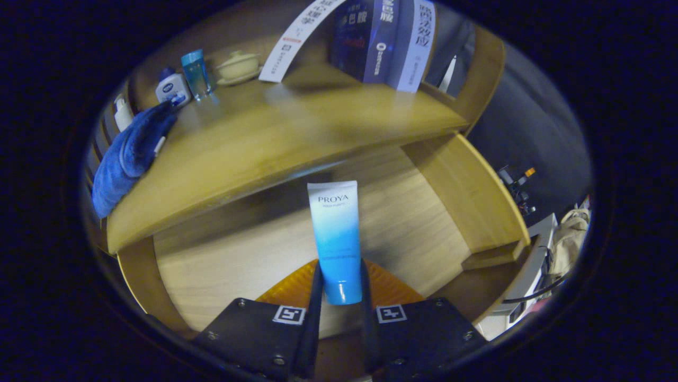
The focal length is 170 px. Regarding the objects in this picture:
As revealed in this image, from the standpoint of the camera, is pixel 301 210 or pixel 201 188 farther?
pixel 301 210

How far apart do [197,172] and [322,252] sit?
0.425 ft

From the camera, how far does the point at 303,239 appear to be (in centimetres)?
19.7

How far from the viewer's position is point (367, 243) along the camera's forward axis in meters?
0.198

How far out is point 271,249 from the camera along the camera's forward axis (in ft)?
0.620

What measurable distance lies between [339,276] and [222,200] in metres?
0.110

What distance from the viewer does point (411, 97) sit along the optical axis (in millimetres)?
167

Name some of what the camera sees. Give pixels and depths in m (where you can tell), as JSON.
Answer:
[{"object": "white-to-blue cosmetic tube", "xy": [336, 233], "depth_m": 0.145}, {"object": "blue glass", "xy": [196, 74]}, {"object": "open drawer", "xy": [222, 254], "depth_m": 0.179}, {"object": "blue cloth", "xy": [130, 156]}, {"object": "cream lidded bowl", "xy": [238, 66]}, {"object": "white bottle", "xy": [172, 87]}]

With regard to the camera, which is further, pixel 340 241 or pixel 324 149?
pixel 340 241

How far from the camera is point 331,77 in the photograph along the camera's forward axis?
0.613ft

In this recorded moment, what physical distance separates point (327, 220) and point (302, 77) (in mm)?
230

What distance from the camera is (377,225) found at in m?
0.209

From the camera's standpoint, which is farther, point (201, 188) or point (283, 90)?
point (283, 90)

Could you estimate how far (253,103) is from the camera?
146 millimetres

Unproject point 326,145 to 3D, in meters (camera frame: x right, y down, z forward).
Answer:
(-0.011, -0.043, 0.116)

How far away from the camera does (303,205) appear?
8.53 inches

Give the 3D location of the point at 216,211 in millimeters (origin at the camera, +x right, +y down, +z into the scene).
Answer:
(-184, 23, 205)

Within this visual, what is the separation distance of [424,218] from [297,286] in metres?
0.186
